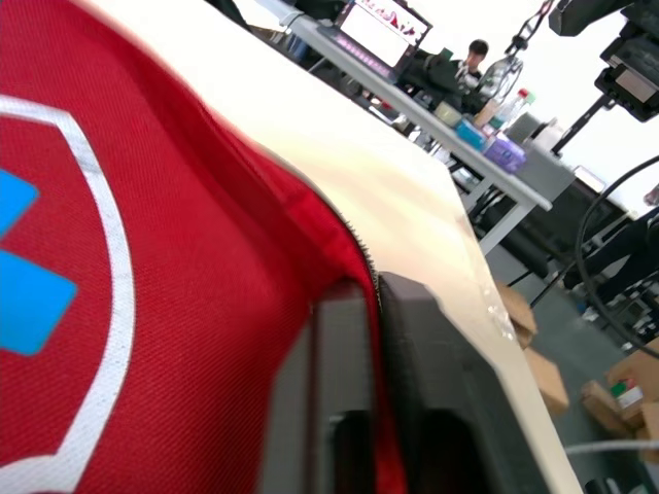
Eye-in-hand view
1. Order the surface at (531, 469) and the surface at (387, 203) by distance to the camera: which is closest? Reply in plain English.
The surface at (531, 469) is nearer the lens.
2. Say whether the surface at (89, 233) is located less than 40 millimeters from the camera that shot this.
Nope.
3. What's the depth of the surface at (159, 308) in this frame in millimeters? Reply in plain English.
The camera is 92 millimeters from the surface at (159, 308).
4. closer one? the surface at (420, 305) / the surface at (295, 197)
Reply in plain English.
The surface at (420, 305) is in front.
5. Report the depth value at the surface at (15, 356). In millimeters, please. Reply in plain English.
Its depth is about 85 millimeters.
6. How distant is the surface at (420, 305) from the surface at (295, 197) in millimeters? Reply in plain English.
It comes to 42 millimeters.
